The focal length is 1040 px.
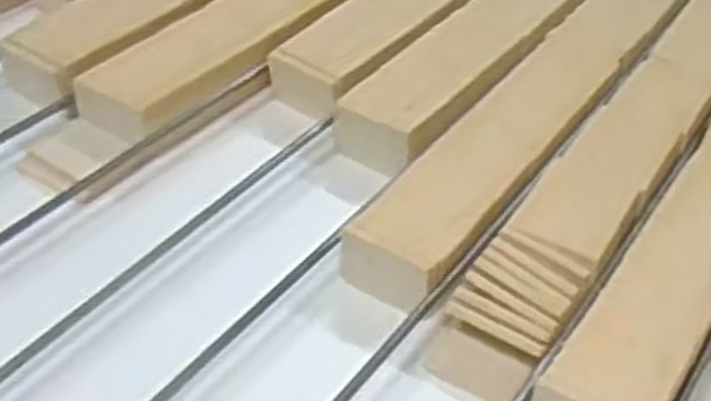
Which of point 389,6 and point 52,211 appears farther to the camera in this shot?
point 389,6

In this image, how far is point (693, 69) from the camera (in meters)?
0.925

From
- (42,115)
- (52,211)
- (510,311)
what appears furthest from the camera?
(42,115)

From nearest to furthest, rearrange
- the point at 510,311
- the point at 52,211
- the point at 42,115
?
1. the point at 510,311
2. the point at 52,211
3. the point at 42,115

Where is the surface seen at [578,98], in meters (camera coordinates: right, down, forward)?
(0.196, -0.089, 0.896)

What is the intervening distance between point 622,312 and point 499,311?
0.087 m

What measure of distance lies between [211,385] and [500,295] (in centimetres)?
20.8

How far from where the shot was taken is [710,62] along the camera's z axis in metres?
0.931

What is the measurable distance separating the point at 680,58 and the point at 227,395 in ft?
1.673

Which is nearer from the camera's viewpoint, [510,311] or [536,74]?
[510,311]

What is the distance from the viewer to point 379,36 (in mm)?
964

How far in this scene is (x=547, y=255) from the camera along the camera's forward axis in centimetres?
75.0

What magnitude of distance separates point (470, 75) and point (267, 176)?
0.633 ft

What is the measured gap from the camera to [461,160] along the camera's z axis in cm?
82.0

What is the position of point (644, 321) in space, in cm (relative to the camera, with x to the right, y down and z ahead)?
(19.7, 8.4, 69.7)

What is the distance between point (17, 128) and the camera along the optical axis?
0.926 meters

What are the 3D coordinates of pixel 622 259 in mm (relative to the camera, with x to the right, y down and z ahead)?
(194, 44, 739)

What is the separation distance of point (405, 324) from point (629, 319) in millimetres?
160

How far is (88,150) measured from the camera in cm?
89.5

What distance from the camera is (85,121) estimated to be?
91.2 centimetres

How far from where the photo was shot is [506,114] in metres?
0.868

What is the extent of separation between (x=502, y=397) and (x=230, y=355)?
0.195 meters

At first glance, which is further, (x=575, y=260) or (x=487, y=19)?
(x=487, y=19)
